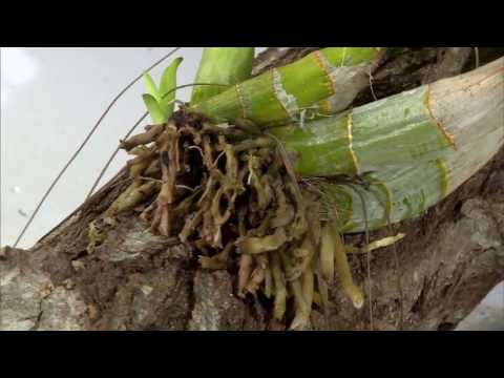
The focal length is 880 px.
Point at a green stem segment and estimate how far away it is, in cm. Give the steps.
Location: (289, 87)
Edges: (196, 110), (377, 56)
Size in pixels = √((377 − 196)² + (110 − 56)²) = 189 px
Physical size ≈ 6.1 cm
Depth = focal length × physical size / size in pixels = 880 × 6.1 / 189 = 28.4 cm
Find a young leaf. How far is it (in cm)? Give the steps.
Location: (167, 87)
Edges: (166, 118), (176, 58)
Size in pixels = √((176 − 166)² + (118 − 58)²) = 61 px
Physical size ≈ 2.0 cm
Depth = focal length × physical size / size in pixels = 880 × 2.0 / 61 = 28.9 cm
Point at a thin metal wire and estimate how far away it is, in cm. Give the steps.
Location: (85, 142)
Edges: (14, 247), (177, 47)
Size in pixels = √((177 − 14)² + (247 − 47)²) = 258 px
Physical size ≈ 8.6 cm
Depth = focal length × physical size / size in pixels = 880 × 8.6 / 258 = 29.3 cm
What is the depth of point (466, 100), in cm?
27.5
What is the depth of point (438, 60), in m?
0.316
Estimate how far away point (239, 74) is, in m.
0.304
